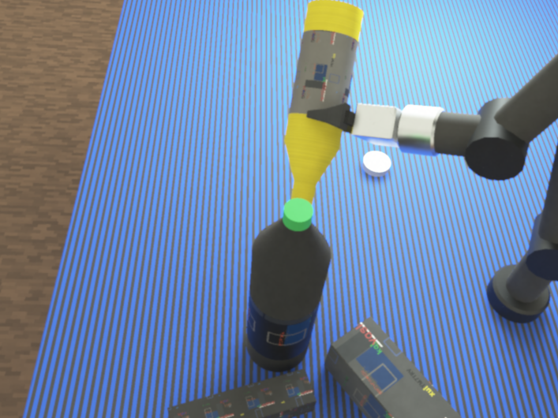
The bottle at 320,89 is at a depth of 77.5 centimeters.
The distance from the camera to the cap at 376,163 is 105.1 centimeters.
The camera sees the box at 242,408 at a depth of 75.1 centimeters.
The depth of the spot at 240,16 exceeds that of the spot at 320,319 by 42.3 centimeters.
In terms of distance to the camera, between the spot at 73,137 and the spot at 302,314 the larger belongs to the spot at 73,137.
A string stretched from the bottle at 320,89 to the cap at 376,163 would measure 30.8 centimeters.
Given the spot at 61,199 and the spot at 259,365, the farther one from the lens is the spot at 61,199.
The camera sees the spot at 392,397 at a depth of 74.2 centimeters.
